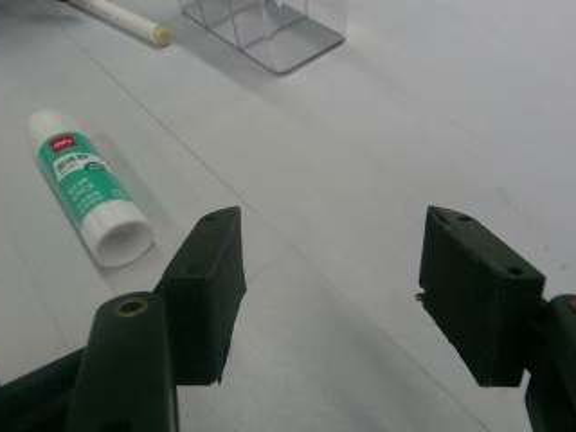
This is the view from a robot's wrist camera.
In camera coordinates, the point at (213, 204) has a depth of 0.186 m.
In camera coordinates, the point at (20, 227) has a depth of 0.190 m.
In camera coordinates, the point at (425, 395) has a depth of 0.130 m.
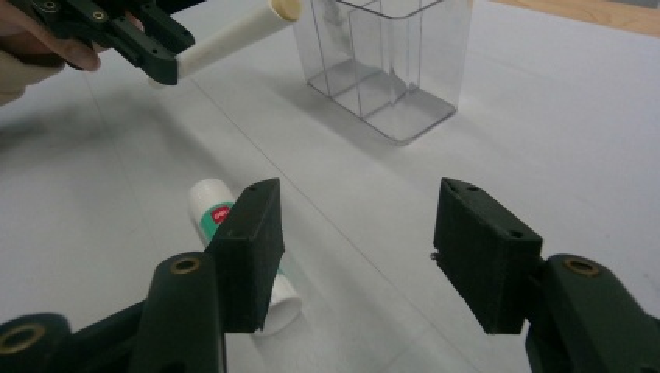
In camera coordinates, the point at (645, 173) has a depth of 0.185 m.
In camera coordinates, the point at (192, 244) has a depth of 0.203 m.
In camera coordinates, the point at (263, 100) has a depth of 0.300 m.
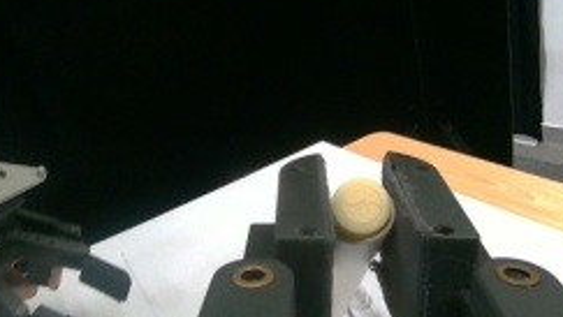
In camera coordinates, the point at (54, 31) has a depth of 1.011 m.
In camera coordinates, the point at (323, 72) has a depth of 1.325 m.
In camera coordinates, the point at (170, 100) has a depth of 1.148 m.
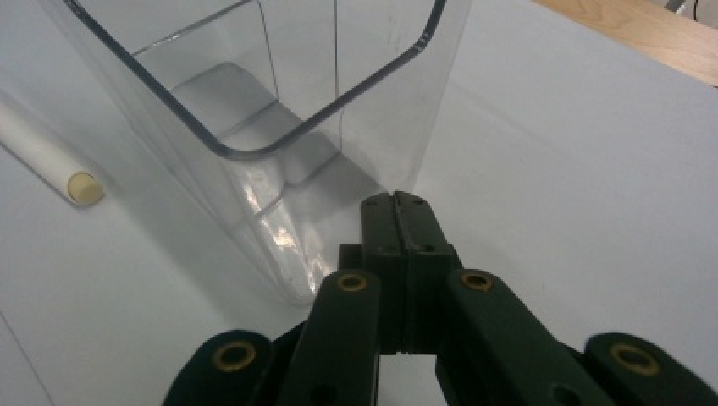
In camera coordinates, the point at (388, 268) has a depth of 0.077 m.
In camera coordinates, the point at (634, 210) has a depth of 0.153 m.
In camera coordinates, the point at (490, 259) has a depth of 0.139 m.
